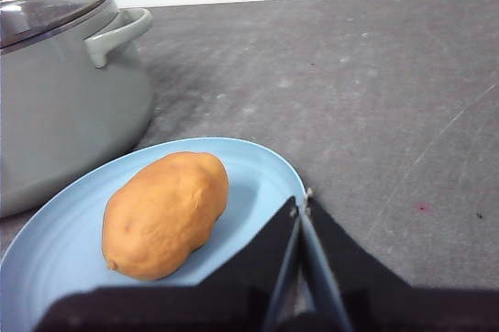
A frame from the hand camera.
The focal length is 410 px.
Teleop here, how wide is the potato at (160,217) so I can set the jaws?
Approximately 0.061 m.
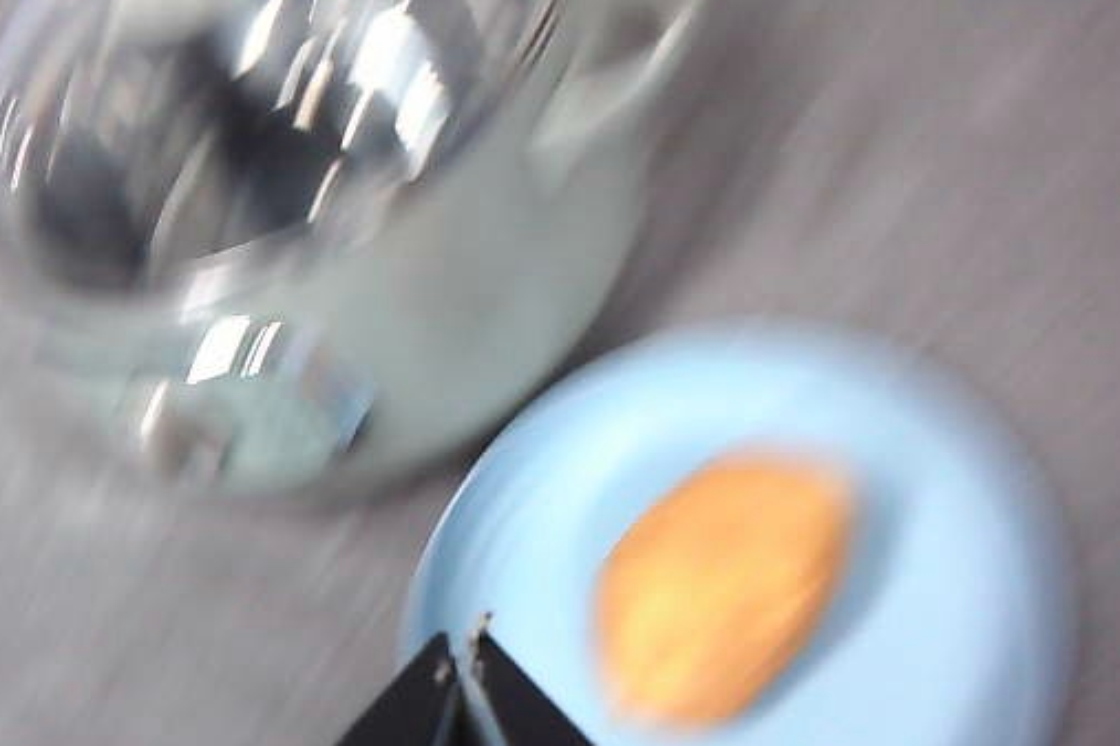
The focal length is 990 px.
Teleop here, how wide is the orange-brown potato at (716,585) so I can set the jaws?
Approximately 0.059 m.
